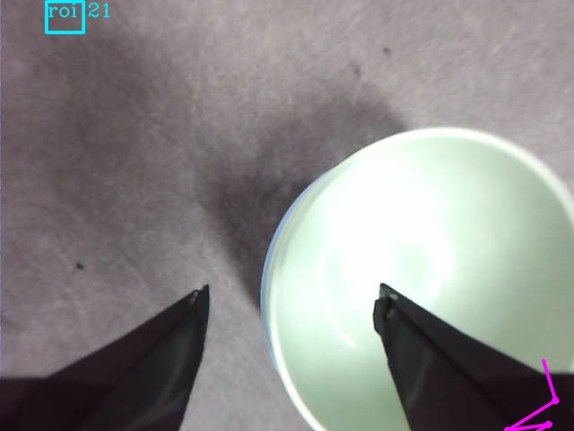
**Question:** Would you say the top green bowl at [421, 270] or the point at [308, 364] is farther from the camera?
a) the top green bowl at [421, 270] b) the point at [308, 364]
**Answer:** a

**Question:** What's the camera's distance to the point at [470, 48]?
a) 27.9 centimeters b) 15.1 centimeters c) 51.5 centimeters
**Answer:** a

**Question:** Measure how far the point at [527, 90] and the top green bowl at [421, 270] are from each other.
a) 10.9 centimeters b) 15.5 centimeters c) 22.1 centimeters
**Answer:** b

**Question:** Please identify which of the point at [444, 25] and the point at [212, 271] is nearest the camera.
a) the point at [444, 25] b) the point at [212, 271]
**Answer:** b

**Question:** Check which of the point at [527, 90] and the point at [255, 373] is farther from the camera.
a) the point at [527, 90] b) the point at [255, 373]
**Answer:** a

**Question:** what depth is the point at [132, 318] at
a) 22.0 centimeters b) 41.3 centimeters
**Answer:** a

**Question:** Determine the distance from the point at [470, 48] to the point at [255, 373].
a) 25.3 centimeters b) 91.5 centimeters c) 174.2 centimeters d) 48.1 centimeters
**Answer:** a

